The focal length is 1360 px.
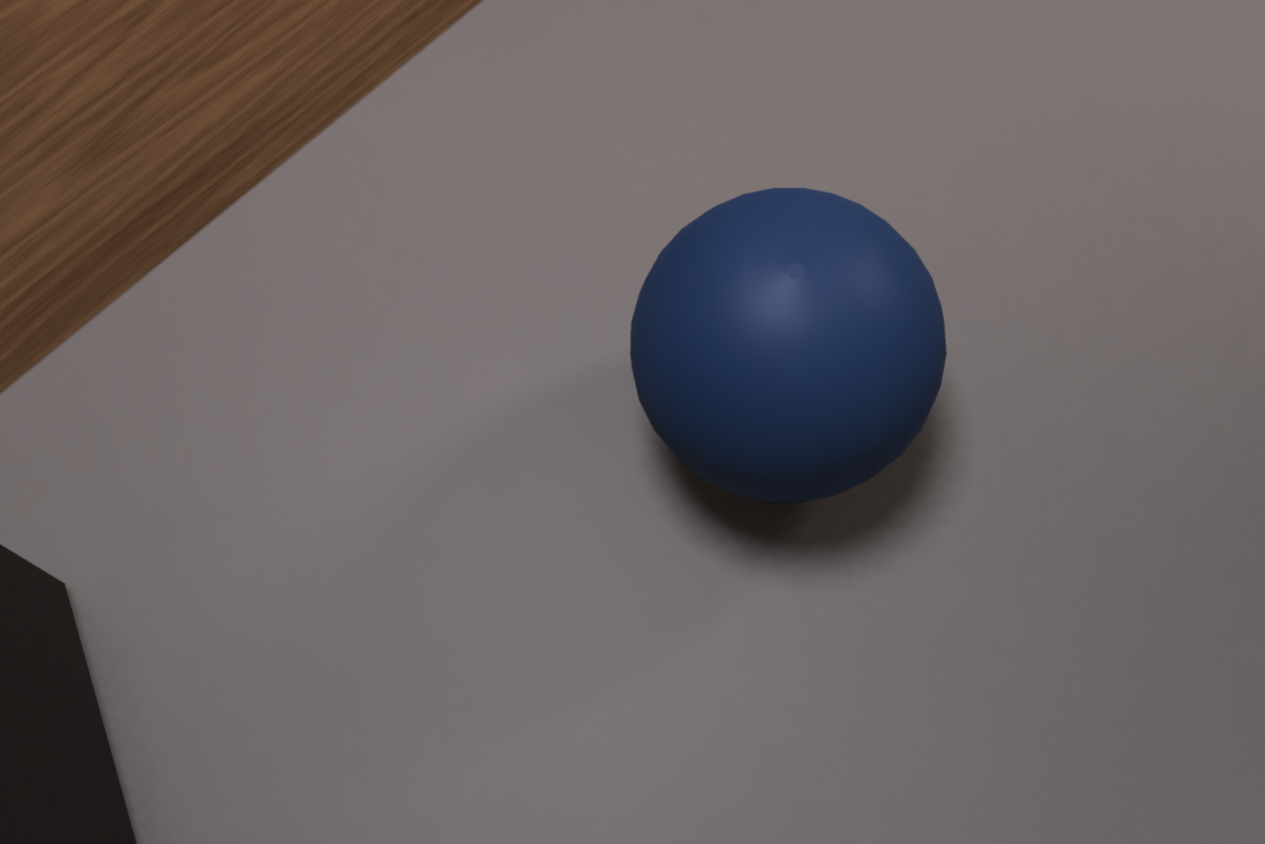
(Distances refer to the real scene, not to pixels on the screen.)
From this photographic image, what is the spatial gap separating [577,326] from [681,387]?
0.070m

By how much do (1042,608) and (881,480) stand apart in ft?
0.148

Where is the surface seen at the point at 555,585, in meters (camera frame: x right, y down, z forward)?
(-0.017, 0.037, 0.307)

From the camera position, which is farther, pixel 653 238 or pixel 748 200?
pixel 653 238

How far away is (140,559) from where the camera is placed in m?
0.314

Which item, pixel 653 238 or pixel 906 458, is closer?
pixel 906 458

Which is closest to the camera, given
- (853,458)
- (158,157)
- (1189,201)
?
(853,458)

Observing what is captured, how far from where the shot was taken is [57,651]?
289 millimetres

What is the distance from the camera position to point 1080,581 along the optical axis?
0.989 feet

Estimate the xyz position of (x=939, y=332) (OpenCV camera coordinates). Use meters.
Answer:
(0.062, -0.018, 0.274)

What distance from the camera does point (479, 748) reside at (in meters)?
0.294

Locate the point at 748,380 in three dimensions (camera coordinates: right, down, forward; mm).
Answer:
(22, -8, 259)

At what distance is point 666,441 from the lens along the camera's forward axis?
28.4cm

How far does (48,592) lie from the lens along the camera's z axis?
29.9cm

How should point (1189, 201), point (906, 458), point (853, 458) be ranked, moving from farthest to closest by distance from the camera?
point (1189, 201) → point (906, 458) → point (853, 458)

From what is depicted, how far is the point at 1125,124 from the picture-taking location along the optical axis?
34.5 cm

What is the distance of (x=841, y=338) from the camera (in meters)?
0.257

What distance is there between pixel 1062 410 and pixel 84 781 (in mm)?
228

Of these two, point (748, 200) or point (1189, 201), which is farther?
point (1189, 201)

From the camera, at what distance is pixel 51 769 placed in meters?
0.261

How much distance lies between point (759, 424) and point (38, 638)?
0.156 metres
